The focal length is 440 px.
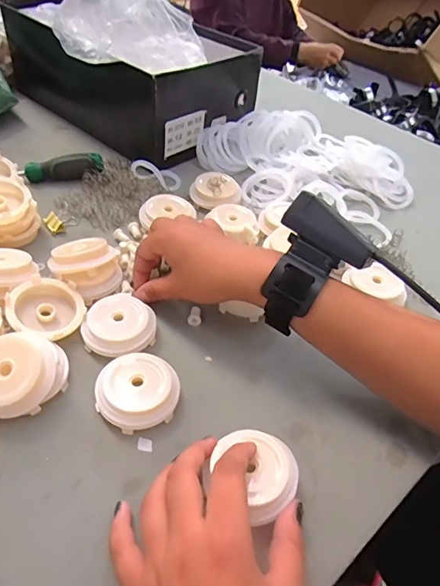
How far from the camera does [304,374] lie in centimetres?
35.1

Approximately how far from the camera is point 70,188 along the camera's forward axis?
1.613ft

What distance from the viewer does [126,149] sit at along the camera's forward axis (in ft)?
1.861

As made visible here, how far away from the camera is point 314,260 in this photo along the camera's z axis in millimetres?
322

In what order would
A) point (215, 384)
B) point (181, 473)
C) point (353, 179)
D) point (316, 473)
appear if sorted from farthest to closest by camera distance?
point (353, 179), point (215, 384), point (316, 473), point (181, 473)

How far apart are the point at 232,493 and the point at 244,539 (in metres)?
0.022

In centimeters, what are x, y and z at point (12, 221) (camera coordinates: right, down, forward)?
(-19.2, -6.6, 40.4)

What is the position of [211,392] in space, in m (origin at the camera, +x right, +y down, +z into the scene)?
(-0.006, 0.075, 0.335)

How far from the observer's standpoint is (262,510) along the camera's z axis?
25.5cm

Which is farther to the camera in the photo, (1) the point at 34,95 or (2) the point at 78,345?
(1) the point at 34,95

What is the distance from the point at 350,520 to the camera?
10.84 inches

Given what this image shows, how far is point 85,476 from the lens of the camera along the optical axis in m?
0.279

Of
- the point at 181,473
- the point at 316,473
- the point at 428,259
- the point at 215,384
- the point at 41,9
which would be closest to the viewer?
the point at 181,473

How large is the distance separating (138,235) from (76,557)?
291 millimetres

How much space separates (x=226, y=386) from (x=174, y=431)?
0.174ft

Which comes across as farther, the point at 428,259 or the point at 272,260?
the point at 428,259

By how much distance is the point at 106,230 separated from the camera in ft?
1.495

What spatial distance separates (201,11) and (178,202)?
1.182 m

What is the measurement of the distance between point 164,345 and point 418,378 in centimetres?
19.0

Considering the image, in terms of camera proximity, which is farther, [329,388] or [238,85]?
[238,85]

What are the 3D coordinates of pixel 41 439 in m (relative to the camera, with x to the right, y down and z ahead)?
(-0.120, 0.099, 0.294)

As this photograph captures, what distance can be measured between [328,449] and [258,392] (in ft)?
0.209

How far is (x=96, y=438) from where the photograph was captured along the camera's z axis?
29.8 centimetres
